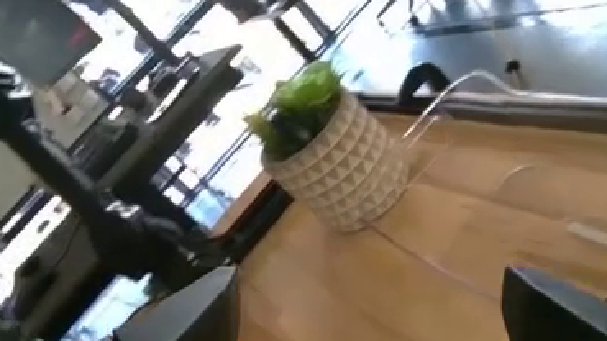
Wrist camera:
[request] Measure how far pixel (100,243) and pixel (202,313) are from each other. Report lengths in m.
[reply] 0.675m
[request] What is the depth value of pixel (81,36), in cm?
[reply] 110.5cm
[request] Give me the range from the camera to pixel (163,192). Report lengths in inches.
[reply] 44.1in
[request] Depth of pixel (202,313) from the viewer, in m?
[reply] 0.082m
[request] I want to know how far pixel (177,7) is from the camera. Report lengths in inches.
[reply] 134.3in
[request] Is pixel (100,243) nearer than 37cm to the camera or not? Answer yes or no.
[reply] no
